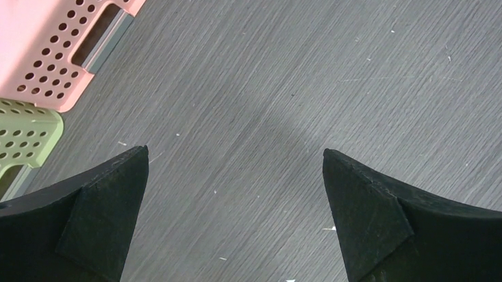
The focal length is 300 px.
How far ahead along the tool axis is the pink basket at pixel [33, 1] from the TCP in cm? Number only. 16.9
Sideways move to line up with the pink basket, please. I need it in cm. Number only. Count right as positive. -18.3
